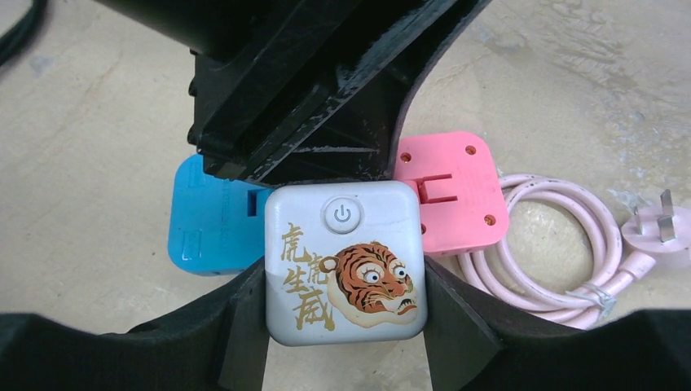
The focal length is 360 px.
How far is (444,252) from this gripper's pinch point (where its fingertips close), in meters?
0.05

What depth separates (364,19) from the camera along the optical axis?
9.0 cm

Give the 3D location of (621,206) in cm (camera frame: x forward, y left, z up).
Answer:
(22.4, -17.2, -0.4)

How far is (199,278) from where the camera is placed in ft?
0.72

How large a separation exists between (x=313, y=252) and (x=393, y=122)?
5.4 cm

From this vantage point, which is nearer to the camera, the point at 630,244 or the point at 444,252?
the point at 444,252

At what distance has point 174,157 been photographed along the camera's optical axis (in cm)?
24.0

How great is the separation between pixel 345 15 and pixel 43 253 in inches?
10.24

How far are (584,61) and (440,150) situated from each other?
0.500 ft

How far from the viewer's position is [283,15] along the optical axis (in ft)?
0.25

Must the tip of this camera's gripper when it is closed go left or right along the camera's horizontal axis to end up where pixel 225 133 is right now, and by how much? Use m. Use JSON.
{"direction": "left", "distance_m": 0.034}

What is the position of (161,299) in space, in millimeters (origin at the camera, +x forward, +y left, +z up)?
(217, 118, -61)

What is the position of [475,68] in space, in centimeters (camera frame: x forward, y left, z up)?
(25.0, -8.8, 9.4)

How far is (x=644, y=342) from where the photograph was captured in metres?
0.04

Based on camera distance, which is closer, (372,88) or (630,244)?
(372,88)

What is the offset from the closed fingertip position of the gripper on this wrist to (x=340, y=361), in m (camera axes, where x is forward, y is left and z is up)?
(0.058, 0.005, -0.068)

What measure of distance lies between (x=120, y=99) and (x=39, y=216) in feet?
0.31

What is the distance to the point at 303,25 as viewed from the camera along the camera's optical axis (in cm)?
7.6

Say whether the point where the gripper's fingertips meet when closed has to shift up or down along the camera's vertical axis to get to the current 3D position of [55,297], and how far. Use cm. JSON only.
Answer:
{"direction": "down", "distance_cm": 3.5}

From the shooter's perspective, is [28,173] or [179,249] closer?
[179,249]

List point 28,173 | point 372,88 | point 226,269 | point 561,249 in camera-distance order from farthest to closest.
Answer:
point 28,173 > point 561,249 > point 226,269 > point 372,88

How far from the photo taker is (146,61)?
0.26 m

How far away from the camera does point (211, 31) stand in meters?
0.08

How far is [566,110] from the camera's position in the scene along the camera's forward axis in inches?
9.48

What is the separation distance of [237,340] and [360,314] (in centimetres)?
4.0

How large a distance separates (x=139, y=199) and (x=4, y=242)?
0.297 ft

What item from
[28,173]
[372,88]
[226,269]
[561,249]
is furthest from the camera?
[28,173]
